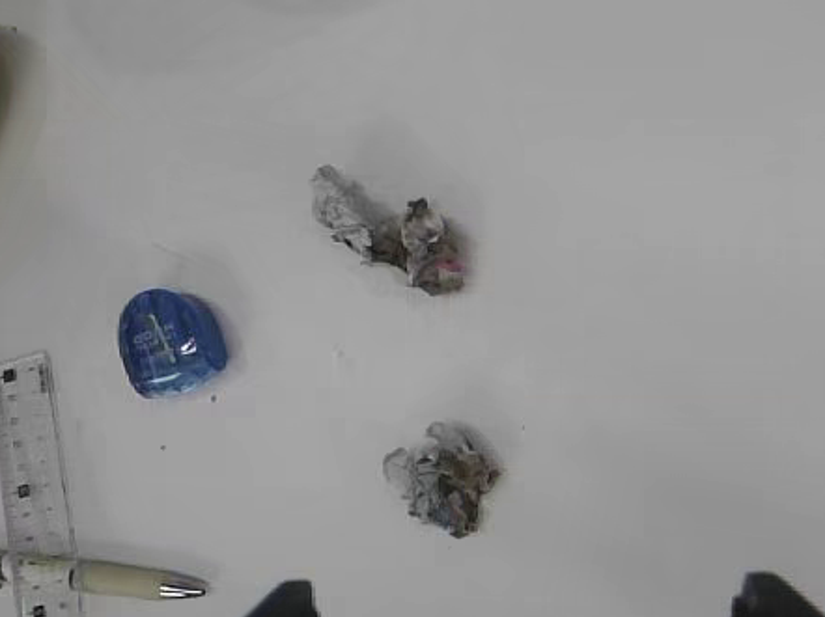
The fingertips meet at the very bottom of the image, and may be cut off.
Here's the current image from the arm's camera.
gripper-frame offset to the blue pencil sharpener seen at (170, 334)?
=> 13.2 cm left / 4.8 cm down / 24.4 cm forward
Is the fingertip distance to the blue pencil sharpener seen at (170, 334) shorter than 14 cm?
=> no
